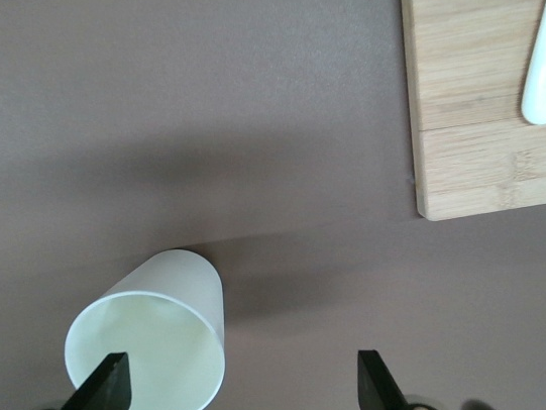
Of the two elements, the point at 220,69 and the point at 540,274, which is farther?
the point at 540,274

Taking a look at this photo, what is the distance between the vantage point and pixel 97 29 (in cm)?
22.1

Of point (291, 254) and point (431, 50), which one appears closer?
point (431, 50)

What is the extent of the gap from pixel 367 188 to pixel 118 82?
16.3cm

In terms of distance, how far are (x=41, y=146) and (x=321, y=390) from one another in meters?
0.249

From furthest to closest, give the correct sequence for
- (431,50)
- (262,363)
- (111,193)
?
(262,363), (111,193), (431,50)

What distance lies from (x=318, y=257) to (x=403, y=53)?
0.437 ft

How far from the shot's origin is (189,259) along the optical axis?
24.0 cm

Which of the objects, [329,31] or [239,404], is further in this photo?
[239,404]

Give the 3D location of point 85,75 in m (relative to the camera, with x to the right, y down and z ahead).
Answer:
(-0.109, -0.076, 0.226)

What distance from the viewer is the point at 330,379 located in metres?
0.278

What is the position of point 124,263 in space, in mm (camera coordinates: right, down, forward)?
(-98, 38, 255)

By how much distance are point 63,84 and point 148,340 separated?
16.0 centimetres

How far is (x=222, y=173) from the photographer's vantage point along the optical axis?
24.2 cm

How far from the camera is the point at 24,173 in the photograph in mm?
239

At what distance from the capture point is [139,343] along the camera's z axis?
0.228 m

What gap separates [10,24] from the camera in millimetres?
219

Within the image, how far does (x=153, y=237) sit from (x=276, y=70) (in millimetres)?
129

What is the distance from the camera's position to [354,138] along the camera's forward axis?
238 mm

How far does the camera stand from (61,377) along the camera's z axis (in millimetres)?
274

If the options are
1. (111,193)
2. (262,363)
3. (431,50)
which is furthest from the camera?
(262,363)

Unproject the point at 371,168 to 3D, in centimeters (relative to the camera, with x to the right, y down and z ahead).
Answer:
(6.1, -2.3, 24.3)

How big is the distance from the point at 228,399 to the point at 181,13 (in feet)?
0.847
